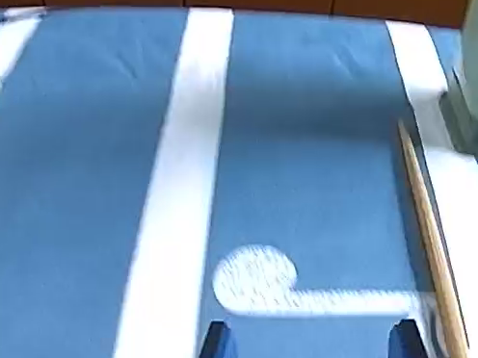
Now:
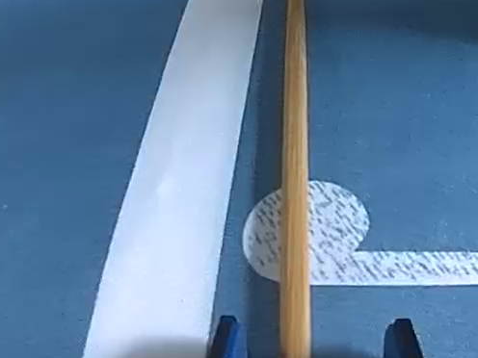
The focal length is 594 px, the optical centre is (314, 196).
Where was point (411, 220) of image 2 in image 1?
[326, 271]
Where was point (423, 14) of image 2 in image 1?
[341, 122]
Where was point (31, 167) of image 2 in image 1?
[65, 237]
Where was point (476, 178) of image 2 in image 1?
[371, 243]
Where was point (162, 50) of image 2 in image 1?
[151, 152]
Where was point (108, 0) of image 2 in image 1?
[107, 110]
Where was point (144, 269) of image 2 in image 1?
[150, 304]
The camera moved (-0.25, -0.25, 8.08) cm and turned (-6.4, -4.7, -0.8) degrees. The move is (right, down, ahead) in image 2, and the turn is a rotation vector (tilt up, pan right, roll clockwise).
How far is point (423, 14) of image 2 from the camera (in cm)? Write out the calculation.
Match in image 1: (341, 122)
Lens distortion: too large to triangulate
Depth ≈ 21.7 cm
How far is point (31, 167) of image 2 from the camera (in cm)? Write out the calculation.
Match in image 1: (65, 237)
Lens distortion: too large to triangulate
Depth ≈ 15.7 cm
